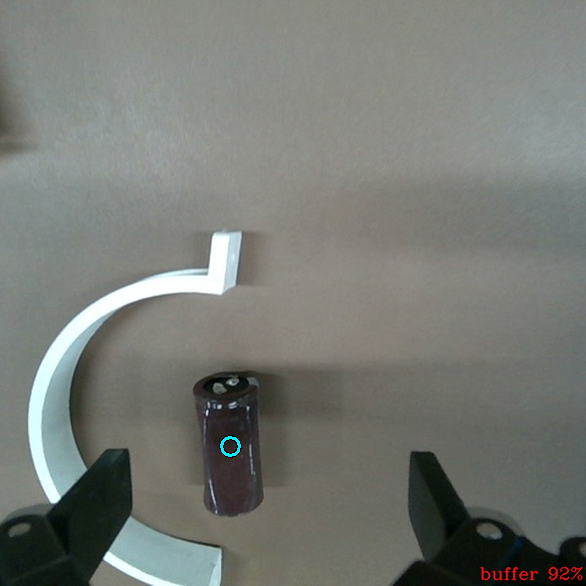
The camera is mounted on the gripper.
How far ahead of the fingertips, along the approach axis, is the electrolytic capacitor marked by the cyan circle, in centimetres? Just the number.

4.7

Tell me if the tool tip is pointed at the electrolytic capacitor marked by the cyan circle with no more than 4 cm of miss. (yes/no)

yes

